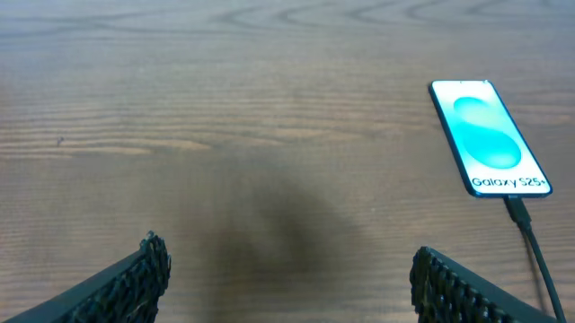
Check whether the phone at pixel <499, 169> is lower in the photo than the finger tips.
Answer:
No
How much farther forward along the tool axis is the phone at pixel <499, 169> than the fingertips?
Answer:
Approximately 17.9 centimetres
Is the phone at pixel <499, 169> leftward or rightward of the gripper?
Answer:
Right
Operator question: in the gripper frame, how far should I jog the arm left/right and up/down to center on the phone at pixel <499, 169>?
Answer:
Right: 20.4 centimetres; down: 5.8 centimetres
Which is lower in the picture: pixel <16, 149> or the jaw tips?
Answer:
The jaw tips
